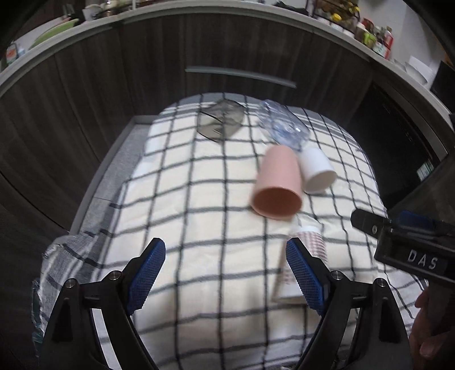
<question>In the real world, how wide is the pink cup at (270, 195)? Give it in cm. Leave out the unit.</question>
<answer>6.4</answer>
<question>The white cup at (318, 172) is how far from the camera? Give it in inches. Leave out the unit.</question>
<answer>9.9</answer>
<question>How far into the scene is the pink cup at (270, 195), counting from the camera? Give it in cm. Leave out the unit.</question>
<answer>25.7</answer>
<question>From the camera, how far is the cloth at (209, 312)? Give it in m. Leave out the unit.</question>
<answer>0.184</answer>
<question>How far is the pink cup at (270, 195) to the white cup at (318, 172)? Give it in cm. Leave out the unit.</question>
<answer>8.9</answer>
